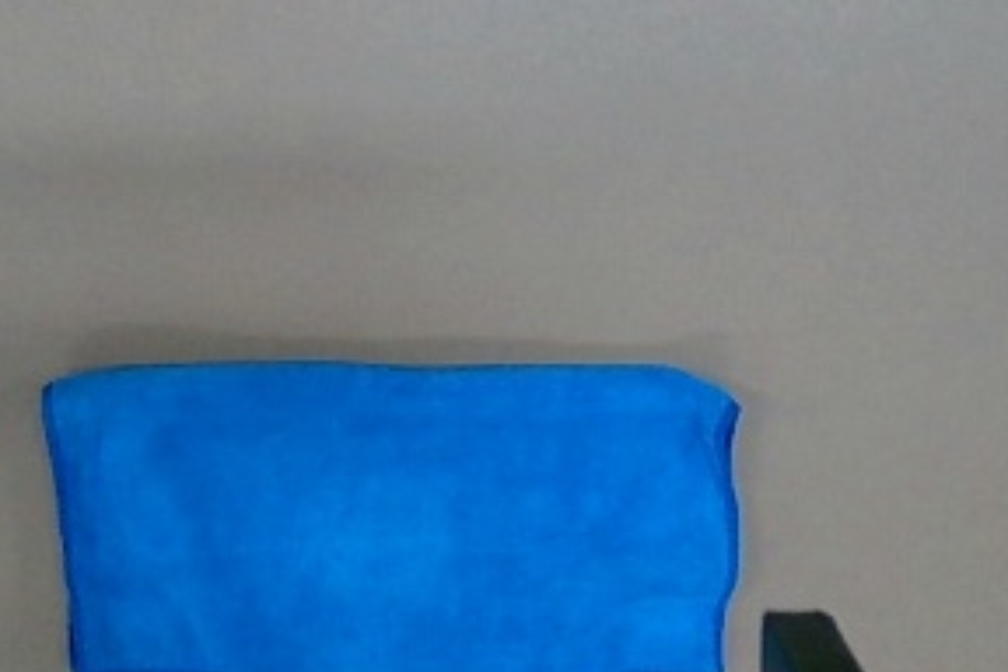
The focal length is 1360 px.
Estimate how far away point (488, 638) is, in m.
0.598
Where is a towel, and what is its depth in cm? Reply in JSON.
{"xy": [393, 523], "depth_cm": 59.3}
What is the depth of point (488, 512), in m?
0.592
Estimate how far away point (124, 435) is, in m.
0.584
